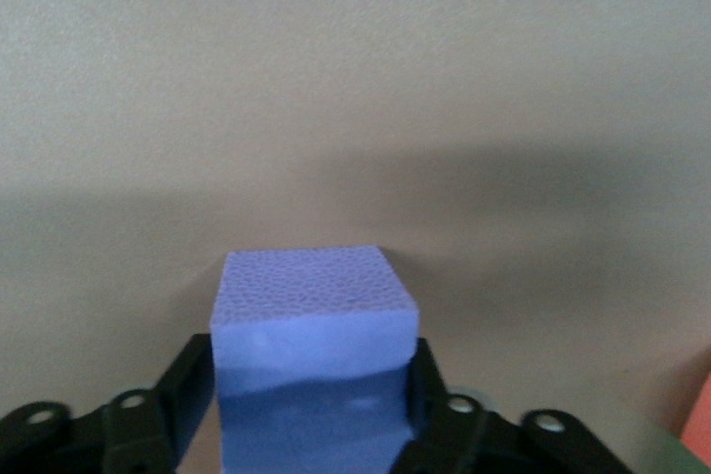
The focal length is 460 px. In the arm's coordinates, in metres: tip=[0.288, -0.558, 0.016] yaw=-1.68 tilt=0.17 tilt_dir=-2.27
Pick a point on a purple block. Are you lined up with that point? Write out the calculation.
Purple block: at (313, 364)
Spot straight below the gripper: (309, 370)
Offset right in the image ≈ 0.000 m
Offset up in the image ≈ 0.022 m
Image right, in the arm's axes = (cos(yaw), sin(yaw)) = (cos(-1.68), sin(-1.68)) = (-0.109, -0.994)
Image up, in the arm's axes = (-sin(yaw), cos(yaw)) = (0.994, -0.109)
Move = offset right × image right + offset up × image up = 0.000 × (-0.109, -0.994) + 0.022 × (0.994, -0.109) = (0.022, -0.002) m
Target = tip + move = (0.288, -0.558) + (0.022, -0.002) = (0.310, -0.560) m
Length of the move = √(0.022² + (-0.002)²) = 0.022 m
Lined up (within 0.02 m)? 0.022 ≥ 0.02, so no
